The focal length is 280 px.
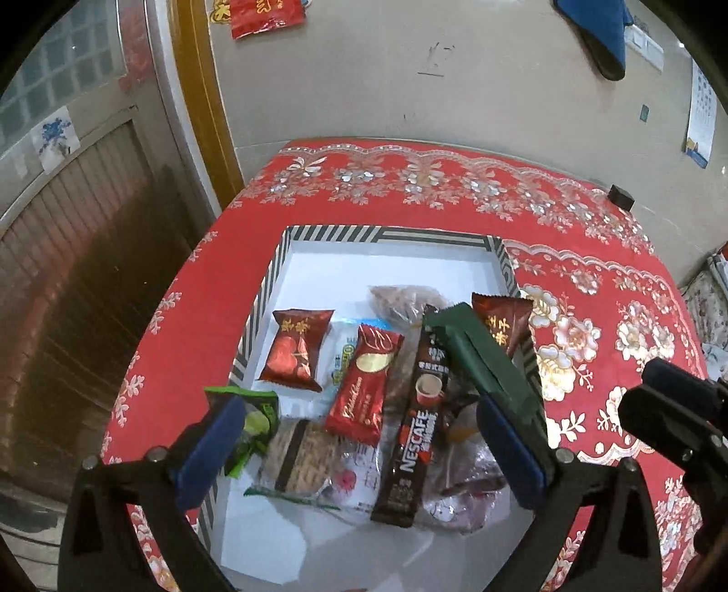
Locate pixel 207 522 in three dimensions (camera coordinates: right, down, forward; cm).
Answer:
(-10.7, 14.6, 13.4)

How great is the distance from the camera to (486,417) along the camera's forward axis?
0.316 ft

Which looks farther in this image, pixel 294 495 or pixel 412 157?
pixel 412 157

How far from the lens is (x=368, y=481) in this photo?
15.3 centimetres

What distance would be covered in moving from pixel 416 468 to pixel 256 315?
167 millimetres

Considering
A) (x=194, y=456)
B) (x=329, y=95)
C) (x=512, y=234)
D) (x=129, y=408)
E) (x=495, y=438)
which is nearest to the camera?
(x=194, y=456)

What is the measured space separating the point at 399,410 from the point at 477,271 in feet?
0.572

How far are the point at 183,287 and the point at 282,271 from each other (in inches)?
5.12

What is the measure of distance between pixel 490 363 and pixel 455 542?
0.429ft

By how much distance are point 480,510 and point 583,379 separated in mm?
169

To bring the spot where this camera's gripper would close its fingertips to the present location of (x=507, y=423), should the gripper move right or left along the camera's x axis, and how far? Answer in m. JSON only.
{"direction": "right", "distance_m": 0.051}

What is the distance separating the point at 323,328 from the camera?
0.223 metres

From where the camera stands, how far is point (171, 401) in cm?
20.3

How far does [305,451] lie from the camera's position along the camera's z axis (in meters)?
0.146

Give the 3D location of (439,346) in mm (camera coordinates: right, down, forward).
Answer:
(53, 22, 179)

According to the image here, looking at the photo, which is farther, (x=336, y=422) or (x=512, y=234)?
(x=512, y=234)

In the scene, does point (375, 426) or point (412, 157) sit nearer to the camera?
point (375, 426)

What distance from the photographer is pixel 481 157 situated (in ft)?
1.520

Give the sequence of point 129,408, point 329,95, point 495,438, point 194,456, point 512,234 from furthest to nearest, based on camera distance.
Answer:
1. point 329,95
2. point 512,234
3. point 129,408
4. point 495,438
5. point 194,456

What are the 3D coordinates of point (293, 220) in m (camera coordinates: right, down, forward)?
(-0.086, -0.119, 0.340)

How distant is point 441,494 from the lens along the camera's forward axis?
0.133 metres

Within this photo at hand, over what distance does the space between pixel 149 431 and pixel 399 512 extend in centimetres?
22.0

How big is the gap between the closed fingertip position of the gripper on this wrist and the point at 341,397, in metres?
0.041

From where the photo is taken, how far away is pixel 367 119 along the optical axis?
0.492 m

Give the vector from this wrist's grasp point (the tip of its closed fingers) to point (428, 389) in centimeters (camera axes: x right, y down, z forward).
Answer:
(4.3, 1.2, 3.6)

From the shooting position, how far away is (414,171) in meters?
0.413

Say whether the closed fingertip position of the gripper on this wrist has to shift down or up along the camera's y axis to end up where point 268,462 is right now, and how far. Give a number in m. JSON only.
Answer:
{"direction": "down", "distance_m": 0.054}
